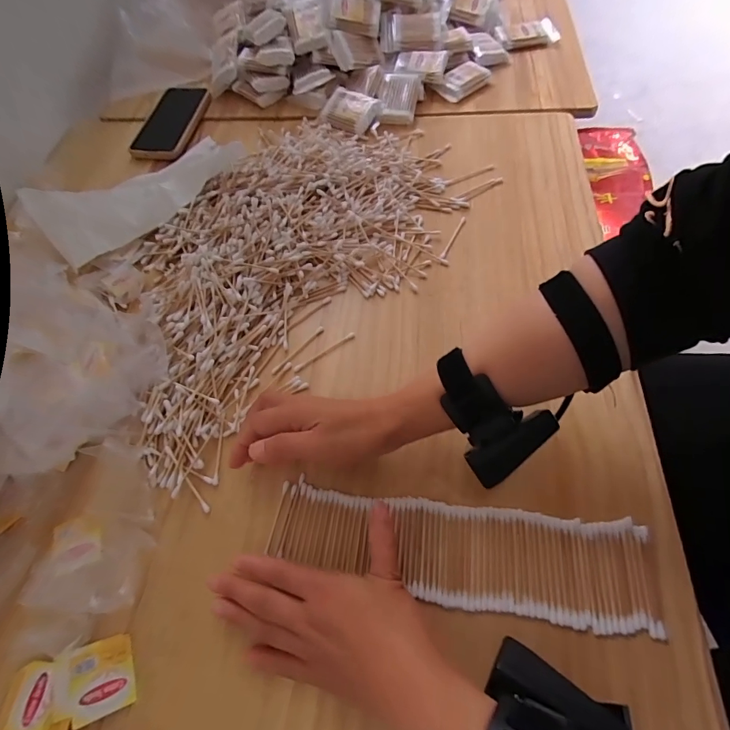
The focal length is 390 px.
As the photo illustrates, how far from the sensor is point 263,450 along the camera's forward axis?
11.00 inches

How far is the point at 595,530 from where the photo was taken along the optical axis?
29.5 cm

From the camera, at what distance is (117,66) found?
698 millimetres

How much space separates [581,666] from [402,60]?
76.1 centimetres

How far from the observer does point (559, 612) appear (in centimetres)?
27.2

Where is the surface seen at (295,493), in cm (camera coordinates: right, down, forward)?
(-5.9, 10.9, 32.8)

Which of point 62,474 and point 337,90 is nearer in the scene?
point 62,474

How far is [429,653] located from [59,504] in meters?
0.331

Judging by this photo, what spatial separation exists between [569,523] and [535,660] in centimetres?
10.2

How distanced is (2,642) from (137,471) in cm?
14.5

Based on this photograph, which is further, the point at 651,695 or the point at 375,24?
the point at 375,24

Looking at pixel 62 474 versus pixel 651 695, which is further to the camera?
pixel 62 474

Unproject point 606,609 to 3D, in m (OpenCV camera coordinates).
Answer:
(0.169, 0.172, 0.270)

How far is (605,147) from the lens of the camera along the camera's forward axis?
1352 mm

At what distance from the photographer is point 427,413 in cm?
27.3

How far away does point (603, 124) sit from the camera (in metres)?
1.407

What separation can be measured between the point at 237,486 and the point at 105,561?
114 mm

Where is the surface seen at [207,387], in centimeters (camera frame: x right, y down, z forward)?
(-15.0, 2.2, 37.2)

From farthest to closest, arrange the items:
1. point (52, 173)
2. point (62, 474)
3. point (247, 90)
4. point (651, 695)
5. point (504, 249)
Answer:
point (247, 90) → point (52, 173) → point (504, 249) → point (62, 474) → point (651, 695)

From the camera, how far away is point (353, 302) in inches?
17.03

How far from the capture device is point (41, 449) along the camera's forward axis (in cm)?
33.4

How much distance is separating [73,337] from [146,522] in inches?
7.68

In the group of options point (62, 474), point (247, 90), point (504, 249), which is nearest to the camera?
point (62, 474)
